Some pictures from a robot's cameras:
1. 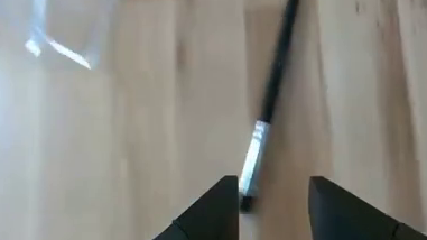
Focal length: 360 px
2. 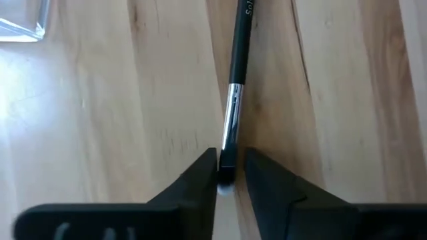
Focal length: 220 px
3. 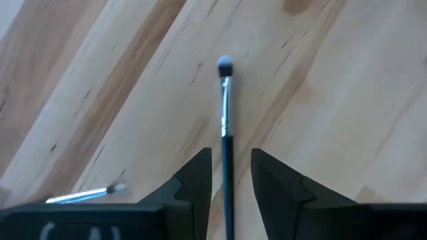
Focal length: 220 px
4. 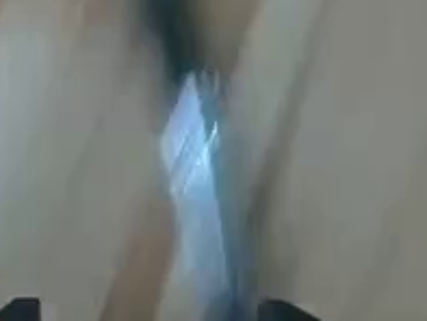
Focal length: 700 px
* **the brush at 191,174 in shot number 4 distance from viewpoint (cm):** 12.5
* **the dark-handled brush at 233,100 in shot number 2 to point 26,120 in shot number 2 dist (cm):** 11.5
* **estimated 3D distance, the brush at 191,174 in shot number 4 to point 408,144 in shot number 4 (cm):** 3.8
